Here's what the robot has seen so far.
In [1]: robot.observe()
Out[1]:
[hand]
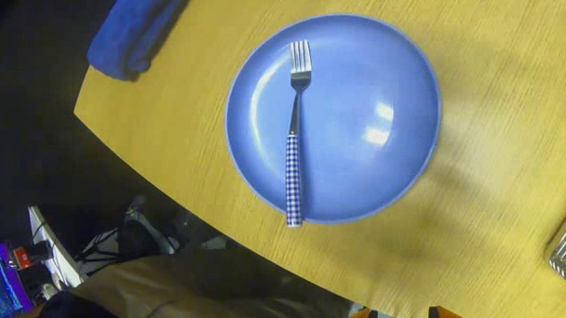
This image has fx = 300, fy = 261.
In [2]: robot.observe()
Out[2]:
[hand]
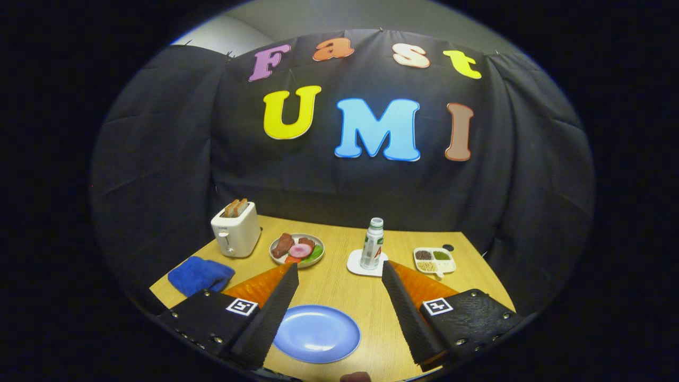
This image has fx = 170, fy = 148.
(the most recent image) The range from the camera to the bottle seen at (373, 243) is 48 cm.
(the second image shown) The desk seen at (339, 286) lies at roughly 44 cm from the camera.
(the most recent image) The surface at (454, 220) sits 69 cm from the camera.
